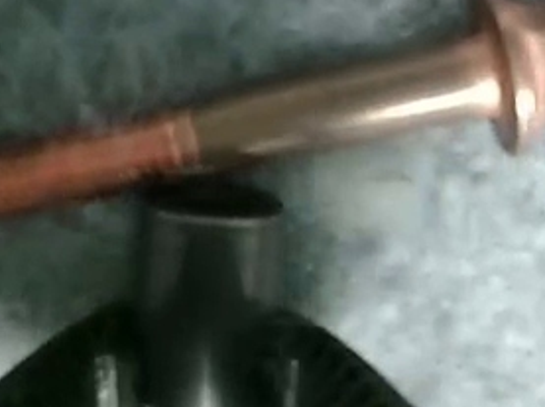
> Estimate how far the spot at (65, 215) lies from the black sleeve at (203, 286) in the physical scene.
around 2.9 centimetres
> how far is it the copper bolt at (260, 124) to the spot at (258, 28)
around 1.3 centimetres
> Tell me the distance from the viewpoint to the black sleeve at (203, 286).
around 11.2 centimetres
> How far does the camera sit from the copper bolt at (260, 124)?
around 11.8 centimetres
